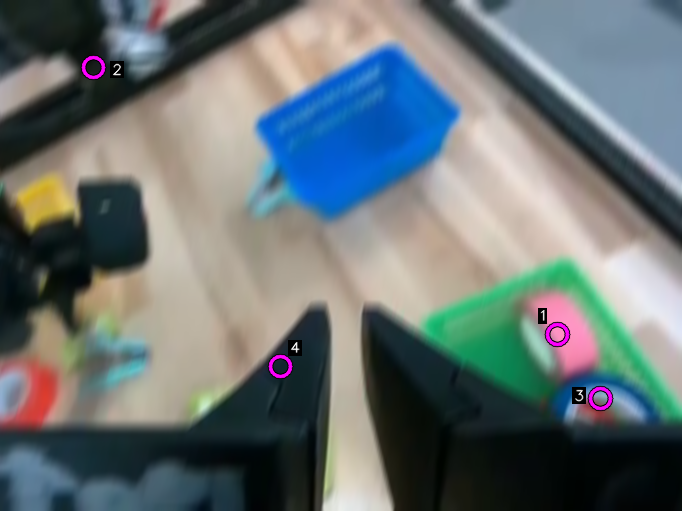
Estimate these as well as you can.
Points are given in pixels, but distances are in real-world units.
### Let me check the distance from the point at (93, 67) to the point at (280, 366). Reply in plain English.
Roughly 23.0 inches in a straight line.

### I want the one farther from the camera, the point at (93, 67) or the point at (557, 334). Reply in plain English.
The point at (93, 67) is the more distant one.

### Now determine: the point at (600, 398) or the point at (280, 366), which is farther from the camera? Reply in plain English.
The point at (600, 398) is farther.

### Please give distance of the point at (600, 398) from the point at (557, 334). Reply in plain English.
That's roughly 1.8 inches.

